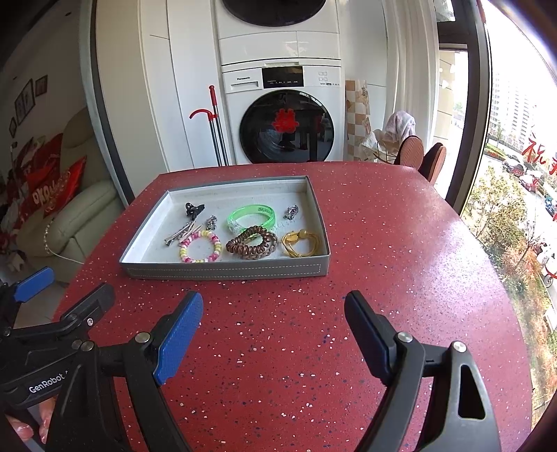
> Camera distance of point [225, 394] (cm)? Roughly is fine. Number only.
16
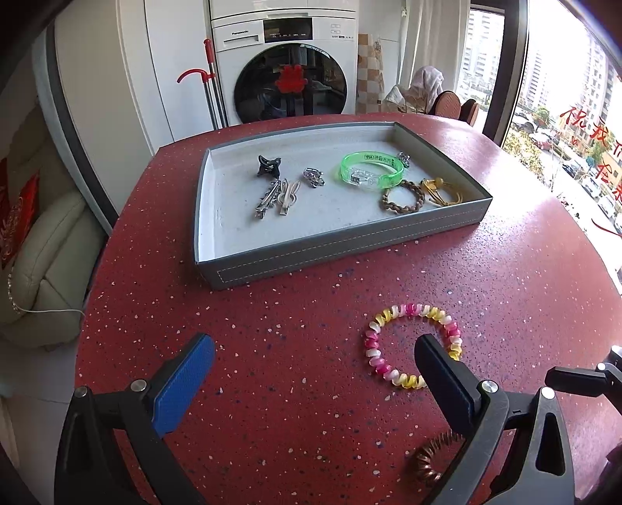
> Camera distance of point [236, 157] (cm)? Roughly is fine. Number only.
30
